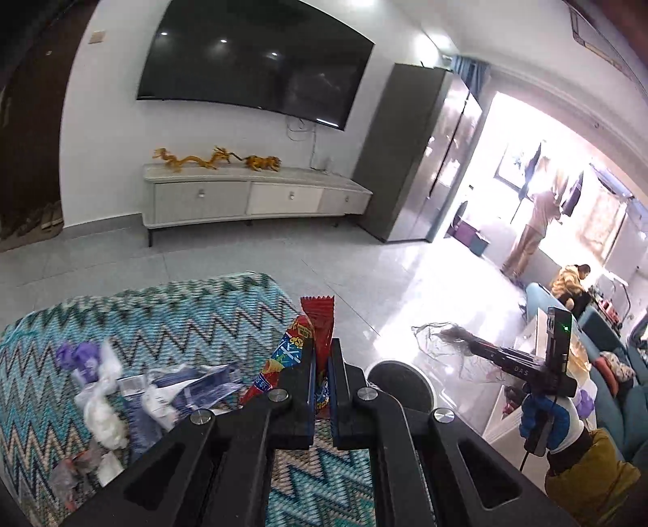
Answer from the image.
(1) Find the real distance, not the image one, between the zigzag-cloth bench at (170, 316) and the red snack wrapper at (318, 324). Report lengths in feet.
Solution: 1.1 ft.
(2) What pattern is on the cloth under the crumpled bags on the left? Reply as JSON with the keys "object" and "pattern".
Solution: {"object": "cloth", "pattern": "zigzag"}
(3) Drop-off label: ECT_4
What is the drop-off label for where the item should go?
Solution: The drop-off label is ECT_4.
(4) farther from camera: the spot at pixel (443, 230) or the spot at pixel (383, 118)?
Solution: The spot at pixel (443, 230).
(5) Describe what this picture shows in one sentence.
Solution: A black gripper holds up a shiny packet in a bright living room with a wall-mounted TV, a tall fridge, a blue sofa and some people in the background.
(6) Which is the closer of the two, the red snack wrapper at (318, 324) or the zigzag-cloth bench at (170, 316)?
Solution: The red snack wrapper.
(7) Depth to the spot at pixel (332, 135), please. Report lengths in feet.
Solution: 5.9 ft.
